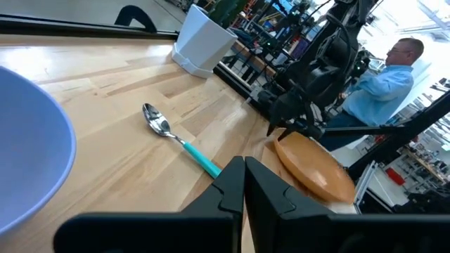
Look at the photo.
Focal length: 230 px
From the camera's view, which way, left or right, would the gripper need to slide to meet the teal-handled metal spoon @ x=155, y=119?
Left
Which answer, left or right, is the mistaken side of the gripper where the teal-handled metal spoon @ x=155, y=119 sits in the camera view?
Right
